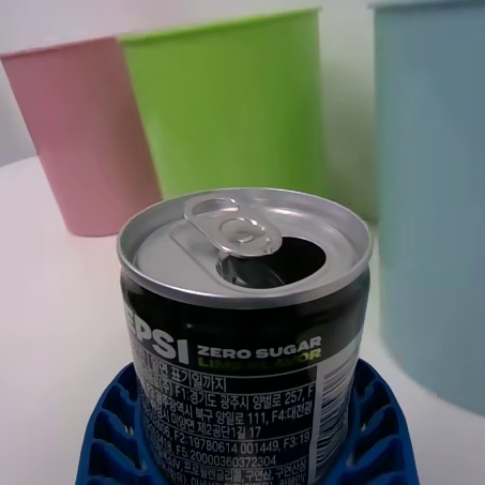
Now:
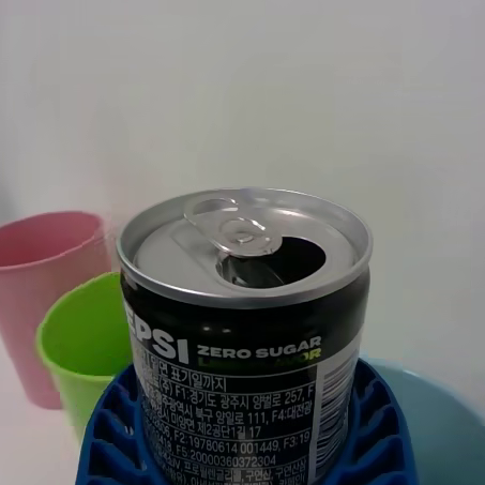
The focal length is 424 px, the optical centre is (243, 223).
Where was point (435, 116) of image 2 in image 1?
out of view
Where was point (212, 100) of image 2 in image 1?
out of view
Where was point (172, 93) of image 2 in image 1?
out of view
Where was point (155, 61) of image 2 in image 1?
out of view
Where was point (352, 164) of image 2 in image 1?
out of view
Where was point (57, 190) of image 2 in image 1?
[75, 36]
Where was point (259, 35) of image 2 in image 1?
out of view
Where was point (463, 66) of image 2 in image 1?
out of view
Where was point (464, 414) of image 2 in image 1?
out of view
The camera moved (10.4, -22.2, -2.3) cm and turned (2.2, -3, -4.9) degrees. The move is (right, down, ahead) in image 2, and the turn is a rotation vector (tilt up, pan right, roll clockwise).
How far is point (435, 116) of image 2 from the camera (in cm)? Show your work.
Same point in image 1: out of view, so can't triangulate
Depth by eye ≈ 26.0 cm
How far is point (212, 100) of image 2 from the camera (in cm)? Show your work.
Same point in image 1: out of view, so can't triangulate
Depth by eye ≈ 38.0 cm
